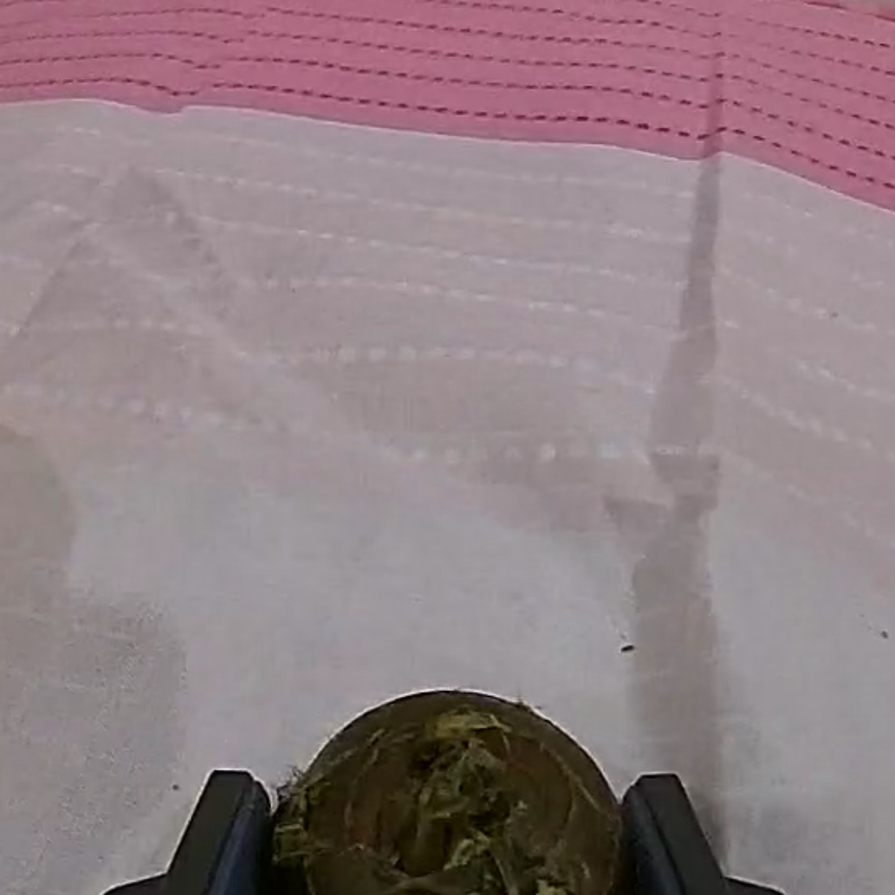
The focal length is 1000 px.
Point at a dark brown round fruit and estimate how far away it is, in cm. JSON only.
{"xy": [443, 886], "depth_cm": 9.9}
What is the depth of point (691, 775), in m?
0.127
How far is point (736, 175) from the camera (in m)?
0.227
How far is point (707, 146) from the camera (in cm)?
23.7
